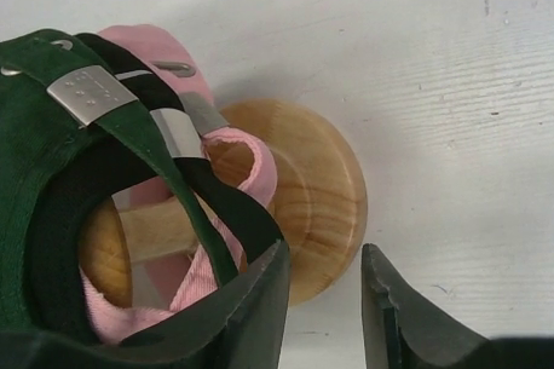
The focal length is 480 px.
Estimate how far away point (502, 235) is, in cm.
30.8
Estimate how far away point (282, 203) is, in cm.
33.7
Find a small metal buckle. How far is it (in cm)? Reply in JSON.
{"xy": [90, 92], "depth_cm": 14.4}
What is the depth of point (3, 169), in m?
0.135
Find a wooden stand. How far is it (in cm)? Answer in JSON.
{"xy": [317, 207], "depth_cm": 33.2}
